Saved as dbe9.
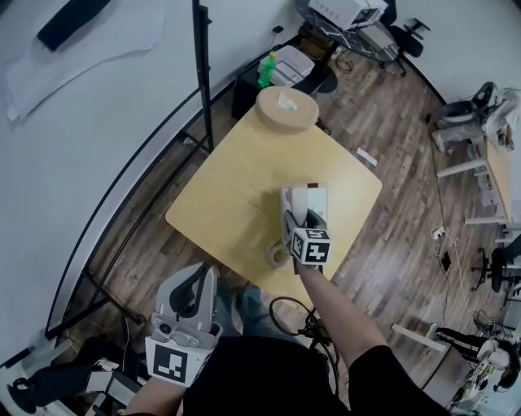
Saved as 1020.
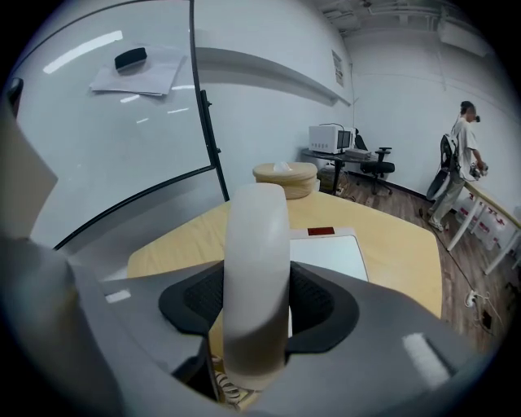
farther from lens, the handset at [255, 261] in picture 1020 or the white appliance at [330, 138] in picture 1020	the white appliance
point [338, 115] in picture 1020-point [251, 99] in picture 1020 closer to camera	point [251, 99] in picture 1020
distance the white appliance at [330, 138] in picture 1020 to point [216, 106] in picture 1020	928 millimeters
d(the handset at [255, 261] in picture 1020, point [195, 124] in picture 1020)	537 millimeters
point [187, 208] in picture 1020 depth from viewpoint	811 millimeters
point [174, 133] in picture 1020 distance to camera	363 millimeters
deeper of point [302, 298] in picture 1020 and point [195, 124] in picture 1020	point [195, 124] in picture 1020
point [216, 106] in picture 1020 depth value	659 millimeters
